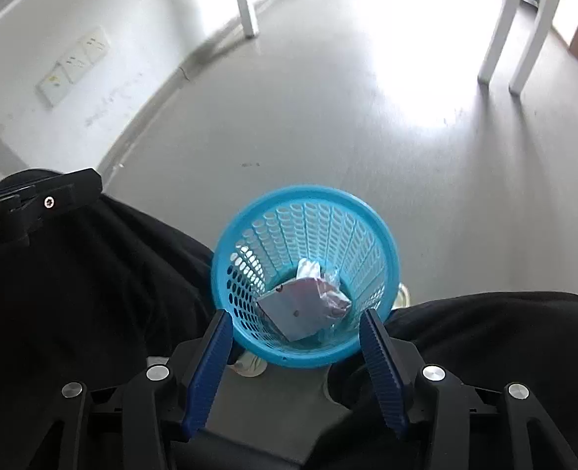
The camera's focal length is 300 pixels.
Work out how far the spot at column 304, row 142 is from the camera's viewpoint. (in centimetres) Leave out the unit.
84.0
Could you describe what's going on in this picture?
A round plastic basket with a few crumpled, pale scraps inside sits on a smooth grey floor, with dark fabric on both sides of it. Black gripper parts with visible screws reach in from the bottom and left edges. A white wall with a socket plate is at the upper left, and pale legs of some furniture stand at the top.
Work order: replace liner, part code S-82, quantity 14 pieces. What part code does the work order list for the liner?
The part code listed for the liner is S-82.
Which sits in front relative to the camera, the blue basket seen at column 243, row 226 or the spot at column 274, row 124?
blue basket seen at column 243, row 226
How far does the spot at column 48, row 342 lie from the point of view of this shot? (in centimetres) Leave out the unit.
16.1
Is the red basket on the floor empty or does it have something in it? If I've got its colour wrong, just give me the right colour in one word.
Blue
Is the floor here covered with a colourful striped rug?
No, it's plain grey.
